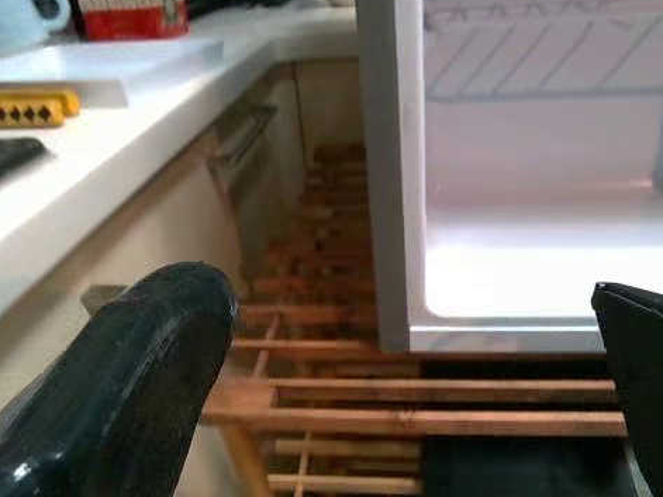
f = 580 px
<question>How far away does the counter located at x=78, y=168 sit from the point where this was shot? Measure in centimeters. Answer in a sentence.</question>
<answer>The distance between the lens and the counter located at x=78, y=168 is 37.6cm.</answer>
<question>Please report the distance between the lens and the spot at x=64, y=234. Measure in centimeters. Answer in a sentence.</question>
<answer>The spot at x=64, y=234 lies at roughly 33.5cm from the camera.</answer>
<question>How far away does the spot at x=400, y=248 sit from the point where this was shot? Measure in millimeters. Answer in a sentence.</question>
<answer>The spot at x=400, y=248 is at a depth of 383mm.</answer>
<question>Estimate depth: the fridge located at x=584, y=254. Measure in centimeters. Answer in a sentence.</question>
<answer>The range from the camera to the fridge located at x=584, y=254 is 45.8cm.</answer>
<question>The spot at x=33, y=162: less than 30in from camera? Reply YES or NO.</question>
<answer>YES</answer>
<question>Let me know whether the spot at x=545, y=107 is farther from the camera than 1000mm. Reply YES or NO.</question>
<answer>NO</answer>
